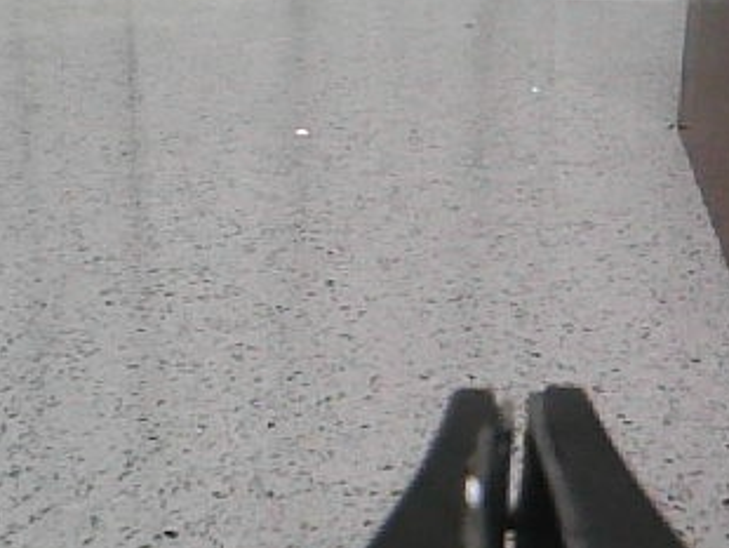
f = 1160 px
camera-to-pixel (720, 544) distance: 258 millimeters
pixel (525, 313) range from camera: 354 millimeters
pixel (629, 172) z-depth: 454 millimeters
closer to camera (pixel (431, 194) vs pixel (156, 351)): pixel (156, 351)
farthest of pixel (542, 450) and pixel (582, 229): pixel (582, 229)
